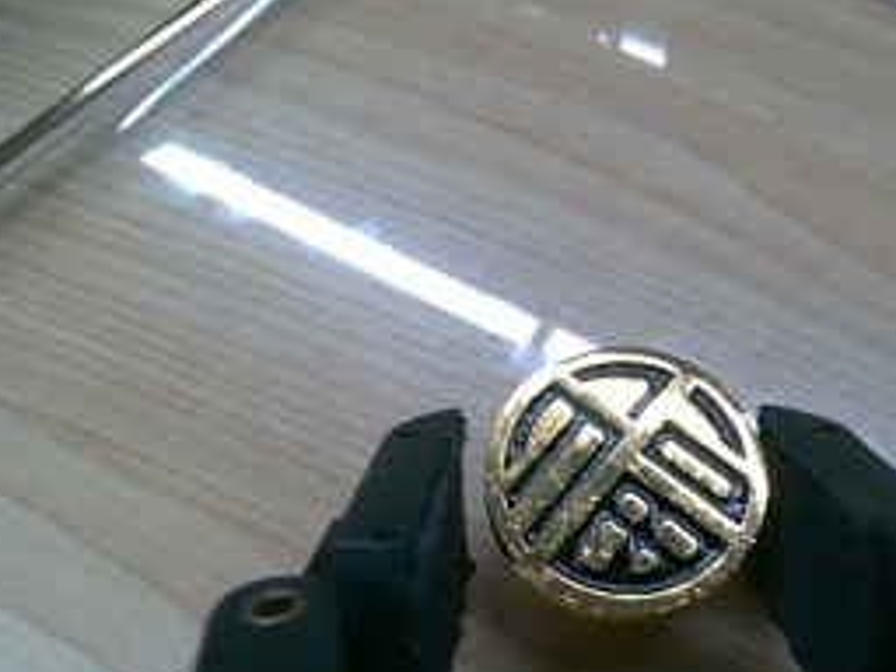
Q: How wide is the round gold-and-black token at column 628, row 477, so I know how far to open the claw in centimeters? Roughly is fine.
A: approximately 3 centimeters
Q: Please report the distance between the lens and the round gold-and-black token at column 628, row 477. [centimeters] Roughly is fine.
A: approximately 9 centimeters
